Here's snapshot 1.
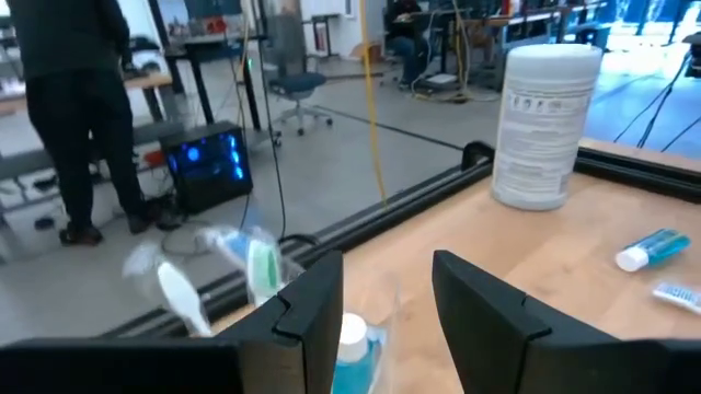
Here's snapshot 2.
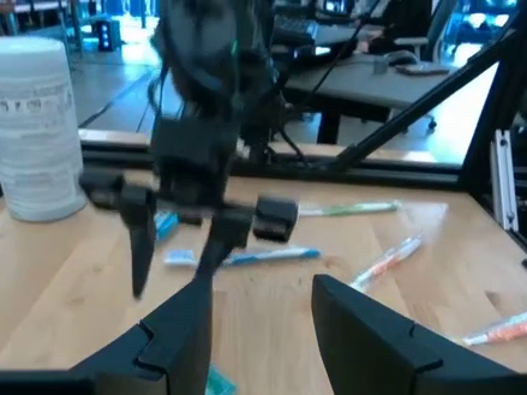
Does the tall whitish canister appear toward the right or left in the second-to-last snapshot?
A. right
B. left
A. right
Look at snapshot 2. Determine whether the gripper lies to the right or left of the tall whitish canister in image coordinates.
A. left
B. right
B. right
